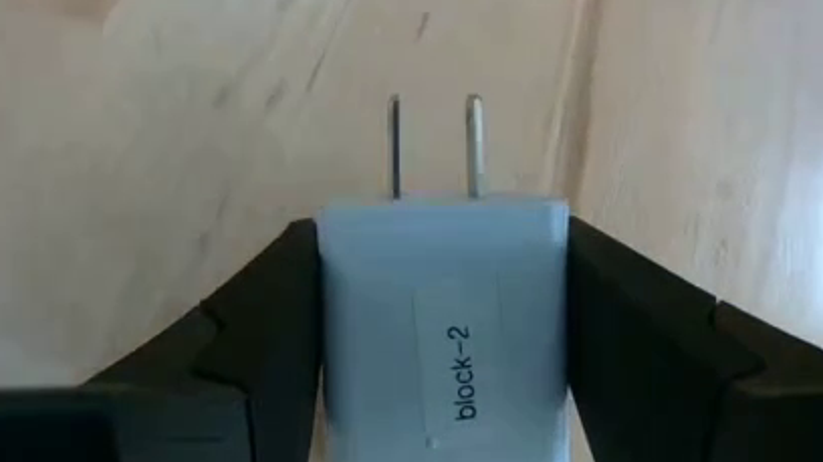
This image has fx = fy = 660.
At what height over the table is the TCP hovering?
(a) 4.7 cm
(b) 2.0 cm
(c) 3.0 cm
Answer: b
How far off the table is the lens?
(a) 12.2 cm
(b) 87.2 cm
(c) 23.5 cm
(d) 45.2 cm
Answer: a
